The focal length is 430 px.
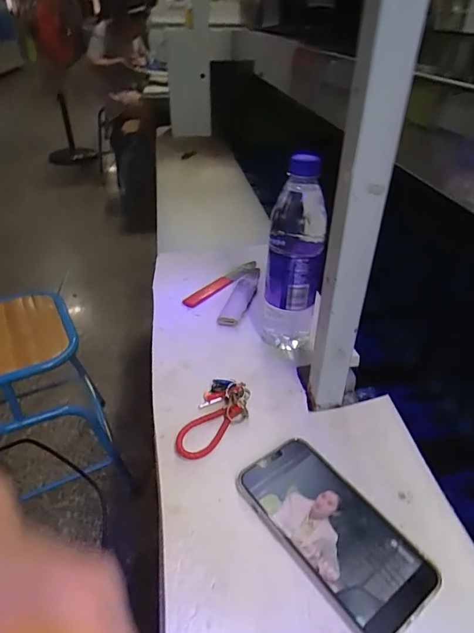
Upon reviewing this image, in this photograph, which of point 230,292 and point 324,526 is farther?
point 230,292

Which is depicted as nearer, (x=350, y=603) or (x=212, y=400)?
(x=350, y=603)

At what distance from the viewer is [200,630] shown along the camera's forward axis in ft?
0.985

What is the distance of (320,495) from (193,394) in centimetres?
17.6

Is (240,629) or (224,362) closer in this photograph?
(240,629)

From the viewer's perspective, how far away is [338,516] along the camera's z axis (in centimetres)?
35.6

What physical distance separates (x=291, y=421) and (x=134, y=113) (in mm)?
2647

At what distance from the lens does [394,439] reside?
42.1cm

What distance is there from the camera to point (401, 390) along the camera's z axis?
595 millimetres

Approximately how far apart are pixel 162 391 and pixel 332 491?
21.2cm

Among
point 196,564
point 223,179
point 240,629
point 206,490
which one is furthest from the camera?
point 223,179

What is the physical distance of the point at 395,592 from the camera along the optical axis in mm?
312

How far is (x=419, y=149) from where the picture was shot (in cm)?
45.5

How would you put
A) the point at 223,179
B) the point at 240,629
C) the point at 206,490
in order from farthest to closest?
the point at 223,179 > the point at 206,490 > the point at 240,629

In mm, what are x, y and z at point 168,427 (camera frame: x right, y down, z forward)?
(-70, 113, 438)

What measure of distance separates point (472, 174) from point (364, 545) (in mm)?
395

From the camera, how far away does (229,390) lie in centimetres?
45.7

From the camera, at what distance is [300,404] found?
468 millimetres

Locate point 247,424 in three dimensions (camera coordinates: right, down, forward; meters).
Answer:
(0.011, 0.112, 0.445)

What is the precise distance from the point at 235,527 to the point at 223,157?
43.70 inches

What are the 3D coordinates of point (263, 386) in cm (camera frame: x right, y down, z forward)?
(3.0, 8.0, 48.8)

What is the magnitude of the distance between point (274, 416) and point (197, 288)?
0.857ft

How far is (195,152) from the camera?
1.354 m
